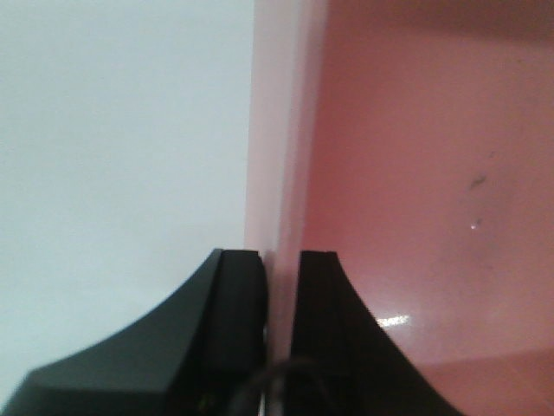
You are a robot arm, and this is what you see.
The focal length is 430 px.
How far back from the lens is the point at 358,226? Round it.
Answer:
Approx. 7in
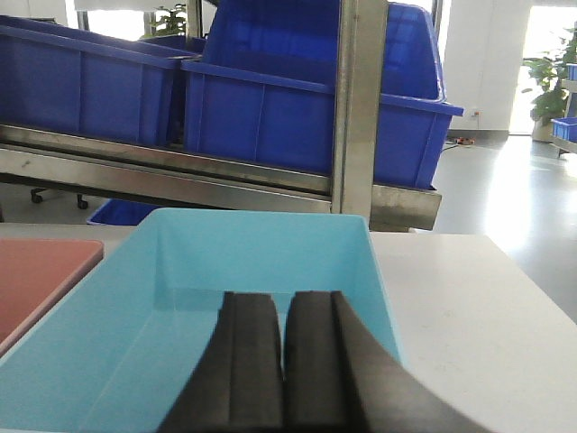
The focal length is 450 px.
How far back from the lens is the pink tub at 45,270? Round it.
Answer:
Approx. 16in
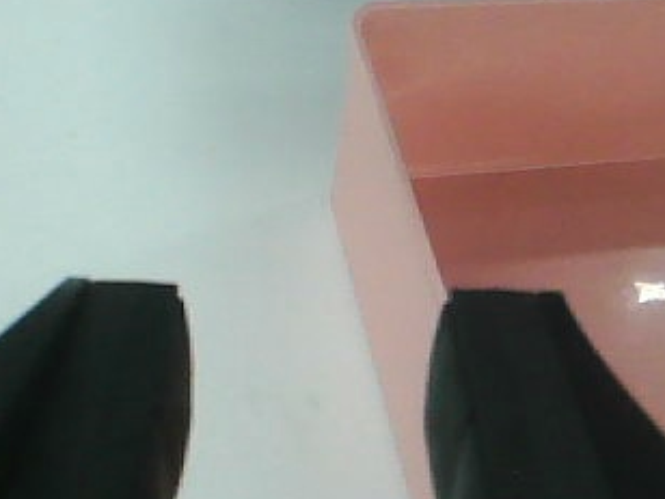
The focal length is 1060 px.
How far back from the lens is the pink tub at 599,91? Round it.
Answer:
Approx. 17in
